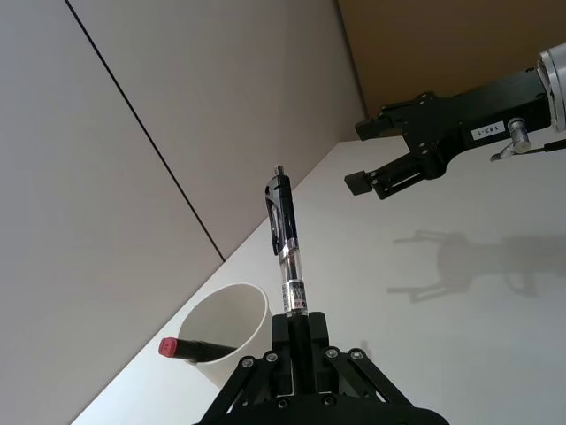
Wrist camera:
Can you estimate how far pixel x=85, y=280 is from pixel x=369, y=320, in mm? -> 341
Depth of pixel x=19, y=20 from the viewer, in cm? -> 36.8
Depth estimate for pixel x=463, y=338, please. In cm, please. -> 32.1
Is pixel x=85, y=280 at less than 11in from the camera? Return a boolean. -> False
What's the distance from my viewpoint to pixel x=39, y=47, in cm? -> 38.1
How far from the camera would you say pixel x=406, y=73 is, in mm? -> 799
